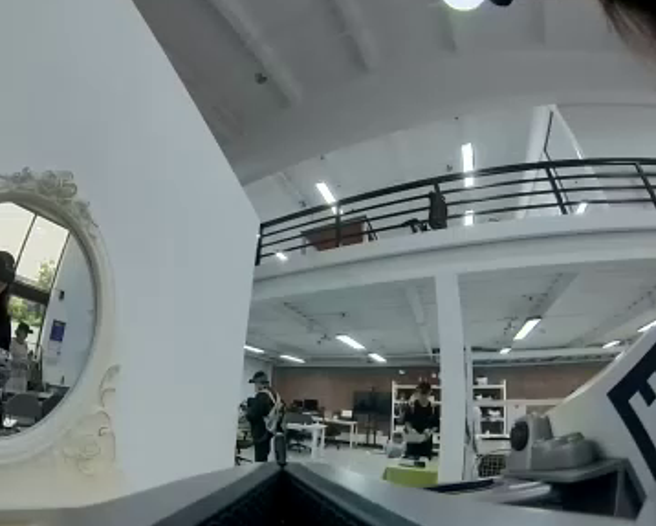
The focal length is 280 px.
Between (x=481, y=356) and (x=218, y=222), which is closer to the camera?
(x=218, y=222)

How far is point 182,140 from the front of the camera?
101.5 centimetres

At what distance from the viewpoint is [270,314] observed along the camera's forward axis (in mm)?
4407

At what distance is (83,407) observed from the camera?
0.452 meters

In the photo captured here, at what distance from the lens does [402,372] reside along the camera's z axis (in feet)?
18.348

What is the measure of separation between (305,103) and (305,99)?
0.206ft

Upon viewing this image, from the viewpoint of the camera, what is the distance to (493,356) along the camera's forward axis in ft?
16.287

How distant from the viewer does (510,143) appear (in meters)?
4.775

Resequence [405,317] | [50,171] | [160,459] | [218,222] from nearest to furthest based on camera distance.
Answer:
[50,171] → [160,459] → [218,222] → [405,317]

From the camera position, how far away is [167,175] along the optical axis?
2.975 feet

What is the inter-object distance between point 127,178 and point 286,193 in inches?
219.75

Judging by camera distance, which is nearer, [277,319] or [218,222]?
[218,222]

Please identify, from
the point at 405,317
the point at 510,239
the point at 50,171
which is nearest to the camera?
the point at 50,171

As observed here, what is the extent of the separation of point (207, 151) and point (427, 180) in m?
3.069

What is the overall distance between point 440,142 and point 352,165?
1.682 metres

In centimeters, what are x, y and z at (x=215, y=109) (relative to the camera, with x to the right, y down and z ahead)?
(-189.9, -284.4, 457.8)

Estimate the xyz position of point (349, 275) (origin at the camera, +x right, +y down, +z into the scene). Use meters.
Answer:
(0.252, 0.148, 3.326)

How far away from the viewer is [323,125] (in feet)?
16.036

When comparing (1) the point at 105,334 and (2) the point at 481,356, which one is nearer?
(1) the point at 105,334

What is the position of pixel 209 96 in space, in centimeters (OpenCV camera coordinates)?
(-191.8, -298.8, 436.3)

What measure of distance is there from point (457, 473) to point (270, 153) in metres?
5.726

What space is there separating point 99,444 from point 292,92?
17.238 ft

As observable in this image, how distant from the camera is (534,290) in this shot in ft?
10.342
